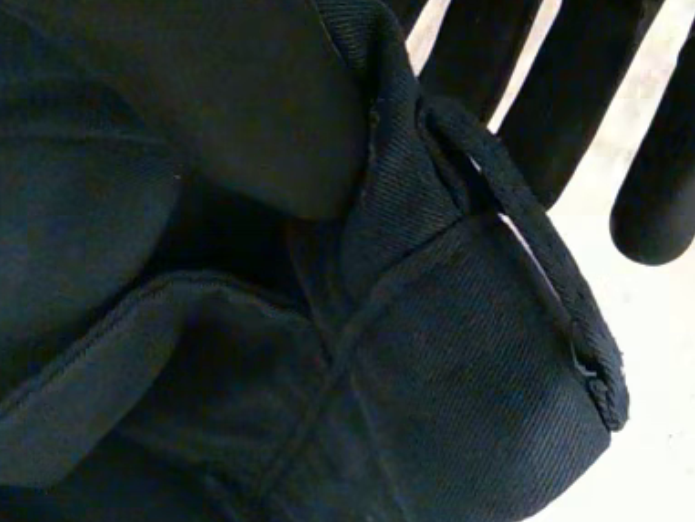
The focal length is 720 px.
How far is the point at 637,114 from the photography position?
0.553 m

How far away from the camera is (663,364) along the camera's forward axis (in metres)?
0.591

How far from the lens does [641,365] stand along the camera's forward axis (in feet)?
1.970

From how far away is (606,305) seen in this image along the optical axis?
1.980 feet

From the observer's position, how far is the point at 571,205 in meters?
0.597
